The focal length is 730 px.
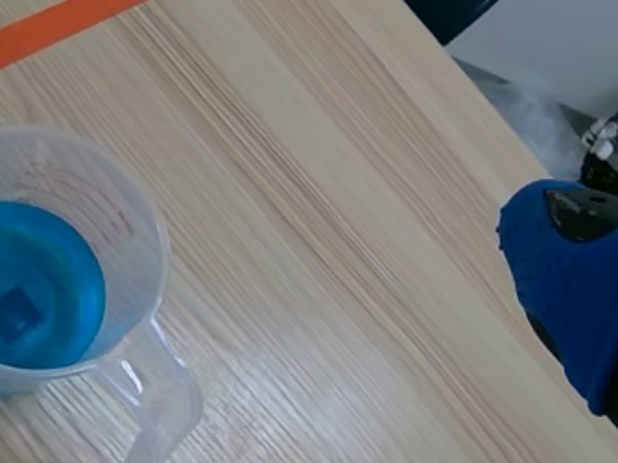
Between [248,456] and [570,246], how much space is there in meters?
0.29

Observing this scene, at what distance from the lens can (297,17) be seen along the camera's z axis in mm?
495

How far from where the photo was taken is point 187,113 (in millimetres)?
414

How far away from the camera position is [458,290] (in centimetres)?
48.1

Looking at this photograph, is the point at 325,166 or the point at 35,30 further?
the point at 325,166

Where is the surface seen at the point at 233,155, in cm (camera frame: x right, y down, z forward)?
(-4.5, -4.5, 42.2)

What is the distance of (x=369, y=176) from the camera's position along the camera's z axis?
0.48 m

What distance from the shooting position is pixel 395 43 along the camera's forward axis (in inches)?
21.36

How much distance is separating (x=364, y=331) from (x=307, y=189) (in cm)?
9.1

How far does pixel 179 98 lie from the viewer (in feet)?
1.36

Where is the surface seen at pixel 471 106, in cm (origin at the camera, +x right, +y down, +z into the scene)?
(12.6, -9.8, 56.4)

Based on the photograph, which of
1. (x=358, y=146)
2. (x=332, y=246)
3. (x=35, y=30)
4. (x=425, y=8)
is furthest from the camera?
(x=425, y=8)

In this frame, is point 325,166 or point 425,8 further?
point 425,8

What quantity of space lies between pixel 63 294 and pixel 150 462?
3.30 inches

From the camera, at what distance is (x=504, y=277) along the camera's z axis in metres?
0.51

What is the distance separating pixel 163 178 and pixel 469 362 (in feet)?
0.73

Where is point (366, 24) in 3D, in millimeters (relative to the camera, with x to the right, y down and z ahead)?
(42, -154, 532)

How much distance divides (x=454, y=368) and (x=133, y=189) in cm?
25.5

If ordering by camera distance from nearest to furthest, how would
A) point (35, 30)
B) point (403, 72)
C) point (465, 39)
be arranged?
point (35, 30)
point (403, 72)
point (465, 39)

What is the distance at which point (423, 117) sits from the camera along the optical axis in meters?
0.53

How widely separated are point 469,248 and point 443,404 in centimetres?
11.5

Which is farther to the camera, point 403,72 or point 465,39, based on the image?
point 465,39

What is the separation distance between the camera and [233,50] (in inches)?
17.82
